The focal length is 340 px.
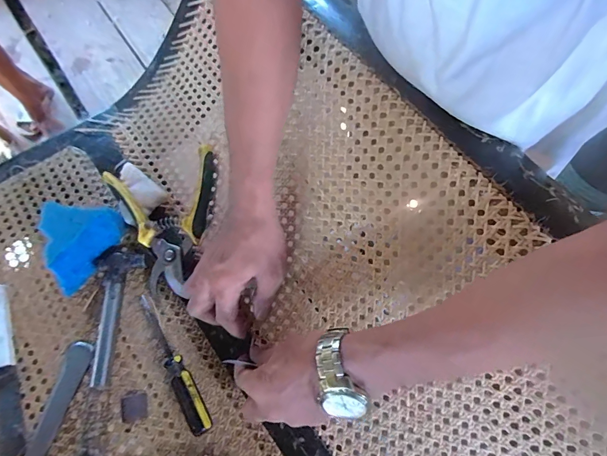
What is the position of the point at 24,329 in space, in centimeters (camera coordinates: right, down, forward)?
(-32.6, 12.0, 42.2)

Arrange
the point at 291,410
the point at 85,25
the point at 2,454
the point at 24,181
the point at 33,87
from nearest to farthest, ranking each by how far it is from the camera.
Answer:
the point at 291,410, the point at 2,454, the point at 24,181, the point at 33,87, the point at 85,25

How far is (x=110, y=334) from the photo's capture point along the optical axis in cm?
40.0

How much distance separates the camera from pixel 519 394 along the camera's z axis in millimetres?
289

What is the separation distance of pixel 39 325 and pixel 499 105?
0.545 m

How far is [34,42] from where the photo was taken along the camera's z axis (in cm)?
171.9

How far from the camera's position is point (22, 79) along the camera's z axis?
1336 mm

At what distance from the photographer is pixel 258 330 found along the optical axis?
0.402m

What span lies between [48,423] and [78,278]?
0.158m

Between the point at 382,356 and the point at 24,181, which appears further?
the point at 24,181

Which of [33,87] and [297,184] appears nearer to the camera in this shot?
[297,184]

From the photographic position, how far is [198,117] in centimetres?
48.0

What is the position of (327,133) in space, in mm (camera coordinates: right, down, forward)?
(28, -104, 385)

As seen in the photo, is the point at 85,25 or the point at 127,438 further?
the point at 85,25

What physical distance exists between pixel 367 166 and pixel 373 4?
0.491ft

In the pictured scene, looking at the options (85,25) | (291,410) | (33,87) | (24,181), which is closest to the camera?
(291,410)

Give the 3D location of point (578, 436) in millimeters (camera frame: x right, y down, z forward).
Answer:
(237, 180, 268)

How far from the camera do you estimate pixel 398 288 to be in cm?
34.0

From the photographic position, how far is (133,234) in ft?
1.523

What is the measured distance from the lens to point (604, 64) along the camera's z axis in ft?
0.819

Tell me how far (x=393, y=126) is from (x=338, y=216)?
0.108 meters

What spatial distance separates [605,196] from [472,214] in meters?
0.912

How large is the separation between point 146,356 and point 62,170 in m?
0.288
